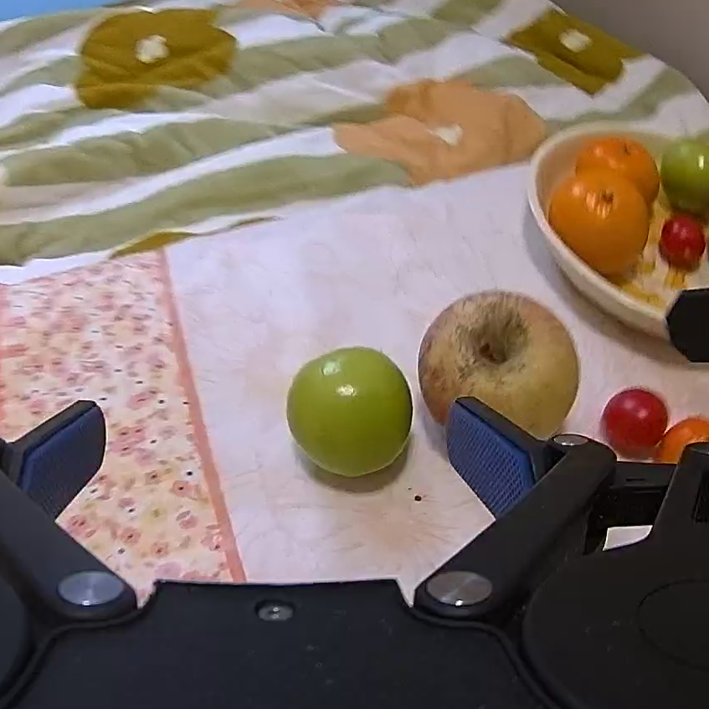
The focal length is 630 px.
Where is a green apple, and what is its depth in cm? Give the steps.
Location: (349, 403)
Edge pixels: (349, 347), (349, 476)
Size in the image = 476 - 347 = 129 px
Physical size ≈ 5.6 cm
Depth = focal length · physical size / size in the image = 630 · 5.6 / 129 = 27.3 cm
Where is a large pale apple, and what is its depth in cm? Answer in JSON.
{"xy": [502, 350], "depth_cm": 25.1}
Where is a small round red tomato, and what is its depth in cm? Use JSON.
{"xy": [637, 413], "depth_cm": 25.3}
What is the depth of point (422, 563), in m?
0.239
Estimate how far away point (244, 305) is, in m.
0.353
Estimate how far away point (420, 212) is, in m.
0.403
